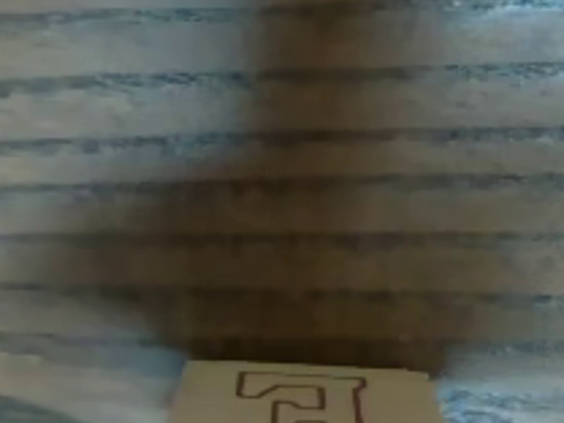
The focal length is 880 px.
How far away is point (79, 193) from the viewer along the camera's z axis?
4.36 inches

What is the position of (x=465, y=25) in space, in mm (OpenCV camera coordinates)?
(21, -22, 102)

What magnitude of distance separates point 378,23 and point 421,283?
3.2 cm

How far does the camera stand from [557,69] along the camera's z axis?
10.2 cm

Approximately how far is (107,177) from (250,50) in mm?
24

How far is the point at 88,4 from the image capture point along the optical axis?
105mm

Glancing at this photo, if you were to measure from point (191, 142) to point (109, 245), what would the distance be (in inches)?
0.68

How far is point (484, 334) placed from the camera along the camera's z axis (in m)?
0.111

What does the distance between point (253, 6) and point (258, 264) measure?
0.104 feet

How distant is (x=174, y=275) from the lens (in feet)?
0.369

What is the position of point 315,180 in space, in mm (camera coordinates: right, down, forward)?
(4, -4, 108)

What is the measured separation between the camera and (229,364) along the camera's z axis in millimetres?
108

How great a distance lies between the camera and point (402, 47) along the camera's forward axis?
103 millimetres

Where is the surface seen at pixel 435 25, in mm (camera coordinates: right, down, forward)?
(18, -22, 102)

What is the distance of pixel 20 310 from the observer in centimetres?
11.5

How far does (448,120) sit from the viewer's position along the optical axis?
4.13 inches

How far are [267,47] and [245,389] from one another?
4.0 centimetres
